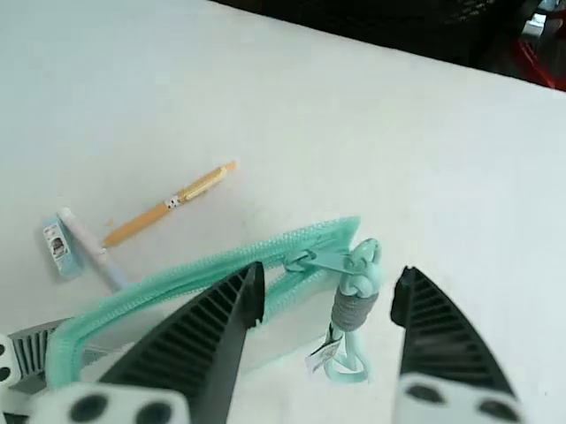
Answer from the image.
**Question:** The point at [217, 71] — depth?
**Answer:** About 44.9 cm from the camera.

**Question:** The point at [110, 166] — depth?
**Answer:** About 40.4 cm from the camera.

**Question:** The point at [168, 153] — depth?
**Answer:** About 41.0 cm from the camera.

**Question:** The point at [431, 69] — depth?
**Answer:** About 45.2 cm from the camera.

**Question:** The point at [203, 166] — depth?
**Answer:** About 40.4 cm from the camera.

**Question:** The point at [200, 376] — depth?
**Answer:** About 8.6 cm from the camera.

